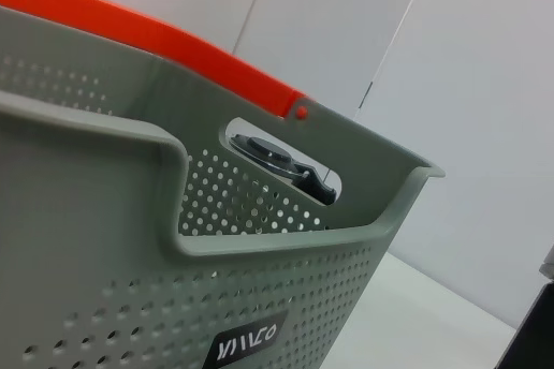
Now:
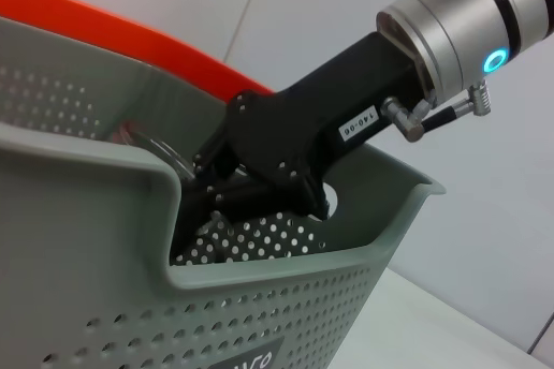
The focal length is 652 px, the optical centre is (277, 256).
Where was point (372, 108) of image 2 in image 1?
moved
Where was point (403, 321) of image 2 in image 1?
[410, 307]
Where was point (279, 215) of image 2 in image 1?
[286, 200]
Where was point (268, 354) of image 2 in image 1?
[273, 326]
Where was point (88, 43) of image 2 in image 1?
[101, 36]
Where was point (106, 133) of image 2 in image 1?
hidden
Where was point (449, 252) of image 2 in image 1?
[456, 241]
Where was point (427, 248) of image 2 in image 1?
[435, 237]
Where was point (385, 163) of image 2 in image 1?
[388, 149]
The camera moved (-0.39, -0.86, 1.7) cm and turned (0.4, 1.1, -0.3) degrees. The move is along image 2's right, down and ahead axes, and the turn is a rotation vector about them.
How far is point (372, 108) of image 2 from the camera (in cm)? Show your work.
In image 1: it moved, so can't triangulate
Estimated depth ≈ 33.9 cm
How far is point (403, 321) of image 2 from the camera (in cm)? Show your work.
In image 1: (410, 307)
Lens distortion: small
With the camera's turn undone = (410, 307) rotated by (-0.4, -1.1, 0.3) degrees = (397, 312)
Shift in y = 312 − 321 = -9 px, too small to triangulate
Estimated depth ≈ 76.8 cm
